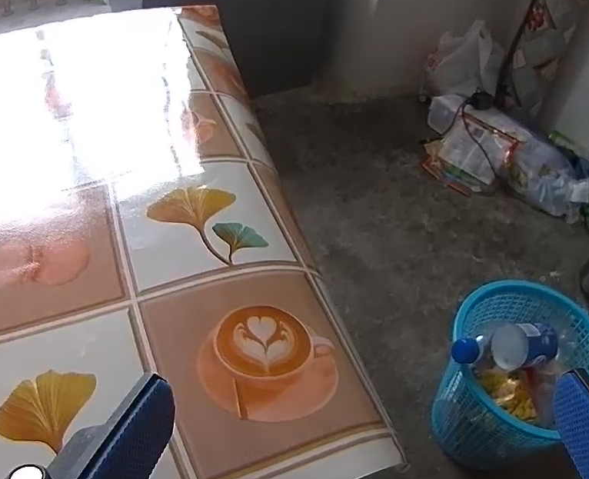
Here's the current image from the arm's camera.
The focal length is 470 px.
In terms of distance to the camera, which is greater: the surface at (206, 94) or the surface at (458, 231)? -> the surface at (458, 231)
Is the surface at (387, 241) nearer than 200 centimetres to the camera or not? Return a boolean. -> true
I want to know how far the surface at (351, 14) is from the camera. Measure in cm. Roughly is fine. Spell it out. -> one hundred thirty-three centimetres
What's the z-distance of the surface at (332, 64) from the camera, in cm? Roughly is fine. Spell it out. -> one hundred forty-seven centimetres
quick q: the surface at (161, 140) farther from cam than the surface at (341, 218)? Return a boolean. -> false
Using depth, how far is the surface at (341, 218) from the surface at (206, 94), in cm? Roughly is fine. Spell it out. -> sixty-six centimetres
